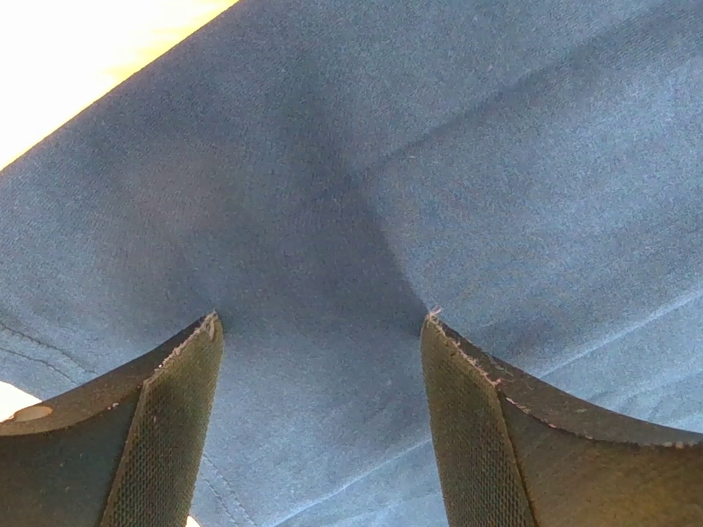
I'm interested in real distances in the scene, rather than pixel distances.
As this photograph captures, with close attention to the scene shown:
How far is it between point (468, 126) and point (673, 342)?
0.341 ft

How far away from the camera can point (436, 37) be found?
0.377 feet

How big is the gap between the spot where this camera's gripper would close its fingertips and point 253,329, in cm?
2.2

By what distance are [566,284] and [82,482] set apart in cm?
13.5

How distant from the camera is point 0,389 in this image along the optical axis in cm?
15.9

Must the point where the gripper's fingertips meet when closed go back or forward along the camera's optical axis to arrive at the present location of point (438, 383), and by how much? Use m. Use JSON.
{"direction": "back", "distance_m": 0.020}

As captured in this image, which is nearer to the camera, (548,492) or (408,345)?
(548,492)

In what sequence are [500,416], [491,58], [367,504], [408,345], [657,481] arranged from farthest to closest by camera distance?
[367,504], [408,345], [491,58], [500,416], [657,481]

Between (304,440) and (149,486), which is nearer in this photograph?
(149,486)

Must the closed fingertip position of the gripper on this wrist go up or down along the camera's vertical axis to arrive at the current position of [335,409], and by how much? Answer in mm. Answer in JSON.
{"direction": "down", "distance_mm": 32}

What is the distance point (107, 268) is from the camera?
0.451ft

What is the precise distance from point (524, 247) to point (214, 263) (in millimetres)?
91

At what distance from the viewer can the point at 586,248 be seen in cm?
14.3

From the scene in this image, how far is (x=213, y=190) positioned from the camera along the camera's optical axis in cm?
12.9

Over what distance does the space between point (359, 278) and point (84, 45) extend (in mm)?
94

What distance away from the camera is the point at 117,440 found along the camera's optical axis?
0.073 meters

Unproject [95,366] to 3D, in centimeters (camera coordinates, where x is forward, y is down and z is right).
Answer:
(15.3, 3.5, -8.6)

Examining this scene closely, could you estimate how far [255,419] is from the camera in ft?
0.554

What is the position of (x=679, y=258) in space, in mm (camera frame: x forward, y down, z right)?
(146, -2, 97)

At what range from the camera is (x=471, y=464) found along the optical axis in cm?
10.0

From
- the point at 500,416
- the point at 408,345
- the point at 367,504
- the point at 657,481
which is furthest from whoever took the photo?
the point at 367,504

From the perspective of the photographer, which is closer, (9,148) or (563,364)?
(9,148)

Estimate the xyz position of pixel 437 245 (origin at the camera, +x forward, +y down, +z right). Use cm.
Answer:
(14.0, -0.5, 2.5)

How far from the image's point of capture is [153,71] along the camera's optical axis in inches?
4.47

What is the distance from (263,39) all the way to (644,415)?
0.180 metres

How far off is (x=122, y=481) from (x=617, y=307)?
0.479 feet

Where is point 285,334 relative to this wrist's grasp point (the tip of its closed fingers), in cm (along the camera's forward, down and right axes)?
(0.5, 0.3, -1.2)
